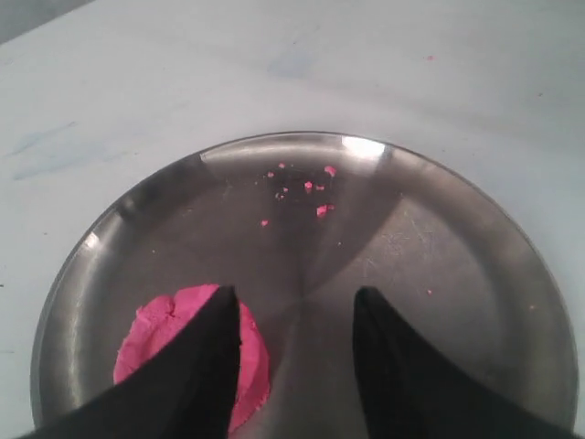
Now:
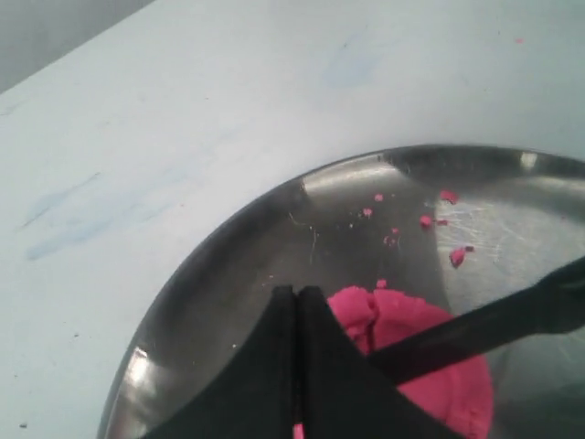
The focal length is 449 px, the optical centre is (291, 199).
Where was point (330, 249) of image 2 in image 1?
[236, 197]
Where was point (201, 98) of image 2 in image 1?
[167, 70]
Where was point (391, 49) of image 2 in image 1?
[330, 51]
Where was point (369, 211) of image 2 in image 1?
[272, 174]
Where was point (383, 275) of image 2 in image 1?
[268, 218]
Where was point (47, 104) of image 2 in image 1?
[39, 58]
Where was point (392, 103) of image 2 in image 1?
[316, 96]
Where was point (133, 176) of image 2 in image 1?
[102, 127]
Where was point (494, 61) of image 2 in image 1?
[403, 72]
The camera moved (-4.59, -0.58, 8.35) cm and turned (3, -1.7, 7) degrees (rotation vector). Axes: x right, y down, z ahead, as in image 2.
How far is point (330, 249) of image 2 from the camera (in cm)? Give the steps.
In image 1: (236, 197)
Lens distortion: small
With the camera's turn undone = (236, 197) rotated by (-3, 1.7, -7) degrees = (251, 226)
Disparity in x = 251 - 330 = -79 px
Pixels from centre = 251 - 291 = -40 px
Depth = (focal length * move right - pixels from centre * move ahead) / disparity = (449 * (-4.59) - (-40) * 8.35) / (-79) = (-2060.91 - (-334)) / (-79) = -1726.91 / (-79) = 21.9 cm
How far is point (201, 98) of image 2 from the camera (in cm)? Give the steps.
In image 1: (167, 70)
Lens distortion: small
With the camera's turn undone = (167, 70) rotated by (-3, 1.7, -7) degrees = (170, 111)
Disparity in x = 170 - 201 = -31 px
Pixels from centre = 170 - 291 = -121 px
Depth = (focal length * move right - pixels from centre * move ahead) / disparity = (449 * (-4.59) - (-121) * 8.35) / (-31) = (-2060.91 - (-1010.35)) / (-31) = -1050.56 / (-31) = 33.9 cm
